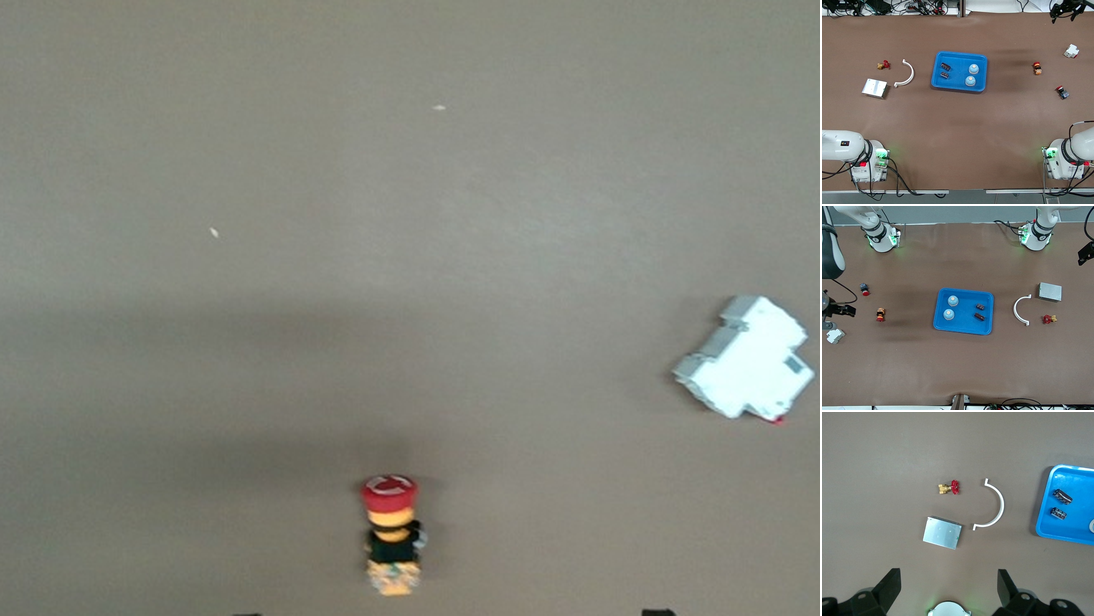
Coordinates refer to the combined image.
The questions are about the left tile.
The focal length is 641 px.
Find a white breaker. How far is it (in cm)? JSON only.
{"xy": [746, 358], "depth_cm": 42.8}
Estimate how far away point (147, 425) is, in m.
0.432
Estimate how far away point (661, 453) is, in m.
0.471
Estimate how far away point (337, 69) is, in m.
0.404
